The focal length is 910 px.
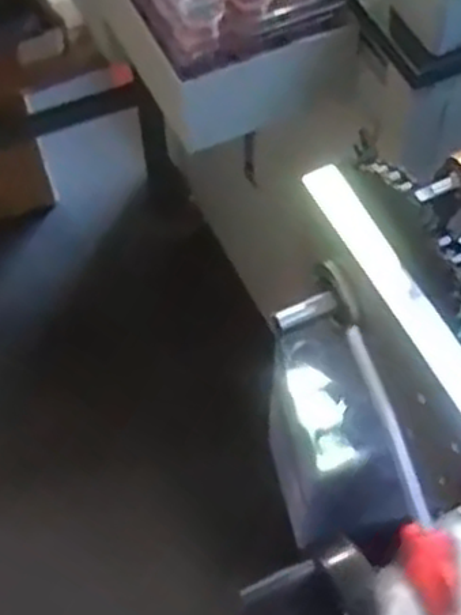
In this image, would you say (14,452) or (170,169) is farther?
(170,169)

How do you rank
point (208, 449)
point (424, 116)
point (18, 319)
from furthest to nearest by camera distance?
point (18, 319) > point (208, 449) > point (424, 116)

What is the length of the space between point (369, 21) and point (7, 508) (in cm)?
99.8

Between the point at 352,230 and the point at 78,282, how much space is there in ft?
3.604

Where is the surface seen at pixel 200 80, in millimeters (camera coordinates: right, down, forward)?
(-24, -189, 804)

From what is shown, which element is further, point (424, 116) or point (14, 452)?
point (14, 452)

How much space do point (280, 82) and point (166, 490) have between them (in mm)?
777

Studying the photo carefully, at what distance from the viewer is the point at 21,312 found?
64.80 inches

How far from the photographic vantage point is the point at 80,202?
171.9 cm

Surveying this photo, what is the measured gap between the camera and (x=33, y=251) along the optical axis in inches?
66.03

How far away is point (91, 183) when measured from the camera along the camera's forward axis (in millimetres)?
1722

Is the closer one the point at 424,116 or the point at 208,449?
the point at 424,116

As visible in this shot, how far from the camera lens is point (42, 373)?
159.1cm

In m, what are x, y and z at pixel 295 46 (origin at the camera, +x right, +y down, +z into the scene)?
(0.059, -0.228, 0.838)

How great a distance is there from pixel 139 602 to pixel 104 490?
0.189 m

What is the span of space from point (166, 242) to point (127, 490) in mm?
450

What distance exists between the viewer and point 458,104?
808mm

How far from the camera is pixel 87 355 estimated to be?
1.590 meters

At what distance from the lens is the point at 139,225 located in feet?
5.503

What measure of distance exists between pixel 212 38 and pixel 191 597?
87.5 centimetres

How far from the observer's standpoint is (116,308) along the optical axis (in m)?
1.619

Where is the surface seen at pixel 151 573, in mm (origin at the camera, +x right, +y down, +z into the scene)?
(-123, 413, 1390)

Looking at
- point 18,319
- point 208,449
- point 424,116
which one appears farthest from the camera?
point 18,319
